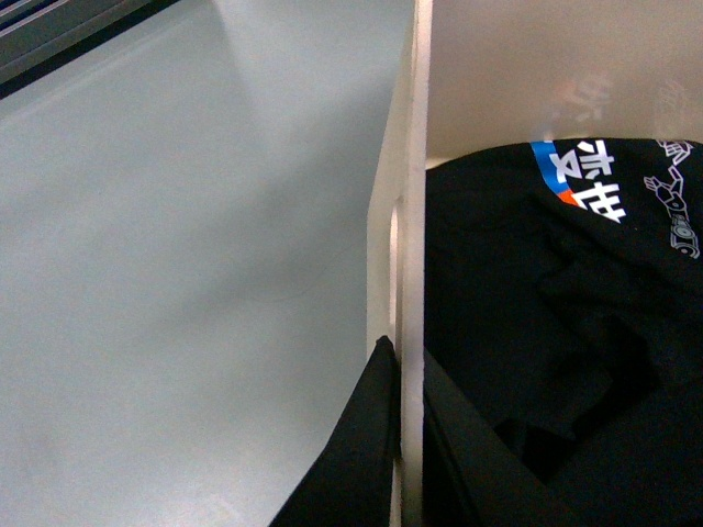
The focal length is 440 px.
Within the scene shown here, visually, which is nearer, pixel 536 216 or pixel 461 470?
pixel 461 470

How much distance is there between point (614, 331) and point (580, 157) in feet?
0.35

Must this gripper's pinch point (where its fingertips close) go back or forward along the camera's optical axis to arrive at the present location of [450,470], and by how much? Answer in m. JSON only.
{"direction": "back", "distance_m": 0.039}

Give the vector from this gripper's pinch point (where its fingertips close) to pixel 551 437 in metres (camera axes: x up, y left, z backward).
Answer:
(-0.071, -0.097, -0.130)

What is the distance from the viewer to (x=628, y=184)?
0.872ft

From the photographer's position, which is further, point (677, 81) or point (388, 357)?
point (677, 81)

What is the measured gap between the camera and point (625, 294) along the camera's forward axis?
250 mm

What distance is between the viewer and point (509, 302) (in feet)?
0.82

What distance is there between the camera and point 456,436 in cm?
6.7

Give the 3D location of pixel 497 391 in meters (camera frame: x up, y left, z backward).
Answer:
(-0.067, -0.080, -0.239)

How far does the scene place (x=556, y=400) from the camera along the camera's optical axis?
236 mm

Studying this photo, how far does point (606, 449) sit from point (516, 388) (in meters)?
0.05

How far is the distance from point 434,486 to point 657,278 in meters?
0.25

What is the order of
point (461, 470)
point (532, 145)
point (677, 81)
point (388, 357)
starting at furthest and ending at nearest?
1. point (532, 145)
2. point (677, 81)
3. point (388, 357)
4. point (461, 470)

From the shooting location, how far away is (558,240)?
0.843 ft

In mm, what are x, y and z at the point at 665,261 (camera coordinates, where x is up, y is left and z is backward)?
(5, -181, -251)

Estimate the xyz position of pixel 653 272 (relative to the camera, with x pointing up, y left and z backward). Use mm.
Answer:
(-2, -175, -252)

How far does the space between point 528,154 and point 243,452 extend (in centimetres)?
25.1

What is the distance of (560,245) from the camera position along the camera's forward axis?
10.11 inches

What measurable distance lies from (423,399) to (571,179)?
9.73 inches

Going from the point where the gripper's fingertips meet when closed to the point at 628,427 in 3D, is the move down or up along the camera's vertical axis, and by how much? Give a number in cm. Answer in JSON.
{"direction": "down", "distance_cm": 6.4}

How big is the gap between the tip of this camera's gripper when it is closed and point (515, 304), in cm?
17.0

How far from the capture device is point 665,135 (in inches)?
10.17

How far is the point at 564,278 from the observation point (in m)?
0.25

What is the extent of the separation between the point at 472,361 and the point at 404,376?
0.18m

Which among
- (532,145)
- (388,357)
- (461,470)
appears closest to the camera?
(461,470)

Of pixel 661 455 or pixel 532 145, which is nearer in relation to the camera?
pixel 661 455
